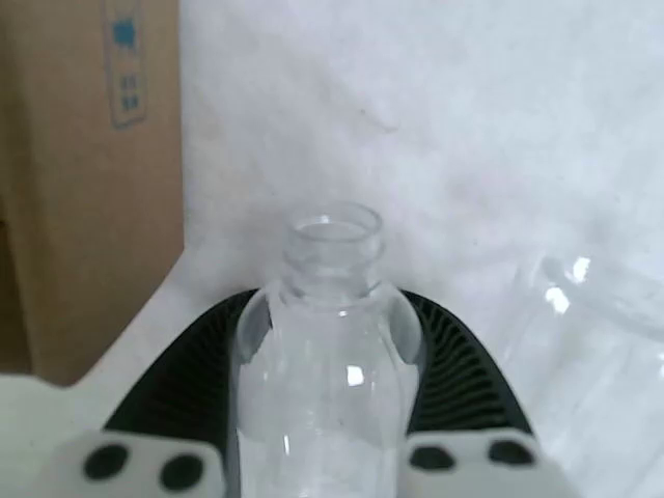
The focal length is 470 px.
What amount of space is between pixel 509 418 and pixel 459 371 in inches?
0.58

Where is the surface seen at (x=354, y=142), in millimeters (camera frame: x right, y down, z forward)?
(3, -25, 111)

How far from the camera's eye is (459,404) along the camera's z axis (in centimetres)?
9.1

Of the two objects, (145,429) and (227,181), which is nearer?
(145,429)

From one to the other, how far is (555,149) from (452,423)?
67 millimetres

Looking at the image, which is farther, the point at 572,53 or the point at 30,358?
the point at 572,53

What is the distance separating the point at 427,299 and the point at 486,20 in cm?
6.6

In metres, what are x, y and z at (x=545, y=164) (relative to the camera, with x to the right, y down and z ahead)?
(0.049, -0.020, 0.112)

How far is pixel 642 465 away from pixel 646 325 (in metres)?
0.053

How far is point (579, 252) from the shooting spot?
4.71 inches

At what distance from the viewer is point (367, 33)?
0.336 ft

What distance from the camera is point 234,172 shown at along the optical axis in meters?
0.115

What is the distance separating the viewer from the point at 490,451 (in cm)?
7.8

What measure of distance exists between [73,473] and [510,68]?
11.3 centimetres

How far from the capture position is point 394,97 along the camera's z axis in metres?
0.107

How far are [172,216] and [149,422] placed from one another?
0.047 m

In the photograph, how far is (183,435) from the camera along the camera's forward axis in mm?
82

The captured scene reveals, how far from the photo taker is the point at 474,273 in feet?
0.404

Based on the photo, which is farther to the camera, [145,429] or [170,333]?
[170,333]

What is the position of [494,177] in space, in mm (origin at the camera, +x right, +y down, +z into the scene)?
(37, -17, 113)

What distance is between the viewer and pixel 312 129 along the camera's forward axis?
111 mm
